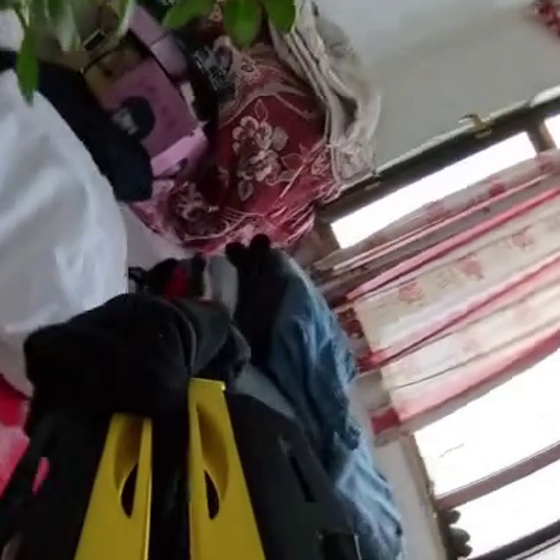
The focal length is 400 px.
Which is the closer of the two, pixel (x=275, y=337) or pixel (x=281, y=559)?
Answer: Pixel (x=281, y=559)
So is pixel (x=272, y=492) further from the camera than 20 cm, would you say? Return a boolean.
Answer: False
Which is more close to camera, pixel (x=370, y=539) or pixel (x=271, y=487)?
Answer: Pixel (x=271, y=487)
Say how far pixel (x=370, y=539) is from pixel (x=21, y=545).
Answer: 81.6 cm
